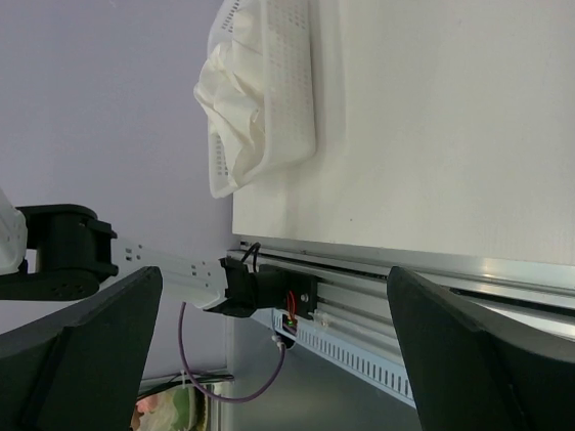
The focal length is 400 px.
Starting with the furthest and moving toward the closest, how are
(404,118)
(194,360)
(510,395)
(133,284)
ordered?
(194,360) → (404,118) → (133,284) → (510,395)

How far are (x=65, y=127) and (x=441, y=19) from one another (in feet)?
2.368

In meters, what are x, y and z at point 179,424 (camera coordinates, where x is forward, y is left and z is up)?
(1.060, 0.293, -0.567)

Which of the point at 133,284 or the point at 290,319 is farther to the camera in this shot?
the point at 290,319

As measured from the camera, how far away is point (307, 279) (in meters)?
0.623

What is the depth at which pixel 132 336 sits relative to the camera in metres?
0.119

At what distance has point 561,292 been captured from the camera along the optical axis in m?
0.311

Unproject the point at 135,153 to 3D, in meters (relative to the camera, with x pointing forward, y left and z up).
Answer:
(0.871, 0.333, 0.136)

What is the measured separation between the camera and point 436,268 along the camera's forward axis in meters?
0.420

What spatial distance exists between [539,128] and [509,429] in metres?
0.325

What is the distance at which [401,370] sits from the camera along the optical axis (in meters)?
0.453

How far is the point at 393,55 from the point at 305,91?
16.8 centimetres

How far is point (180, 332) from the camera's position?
875mm

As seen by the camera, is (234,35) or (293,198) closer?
(234,35)

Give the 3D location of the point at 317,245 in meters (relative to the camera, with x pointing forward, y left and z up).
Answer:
(0.632, -0.047, -0.047)

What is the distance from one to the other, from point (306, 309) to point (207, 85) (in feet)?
1.369

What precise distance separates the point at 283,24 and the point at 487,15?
310mm

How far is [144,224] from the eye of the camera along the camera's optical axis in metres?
0.881

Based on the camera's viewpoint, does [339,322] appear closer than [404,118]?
No

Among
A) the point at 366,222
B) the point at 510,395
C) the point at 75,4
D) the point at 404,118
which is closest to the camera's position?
the point at 510,395

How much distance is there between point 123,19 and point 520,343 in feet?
3.232

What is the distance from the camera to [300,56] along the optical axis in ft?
2.045

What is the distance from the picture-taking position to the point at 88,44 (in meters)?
0.825
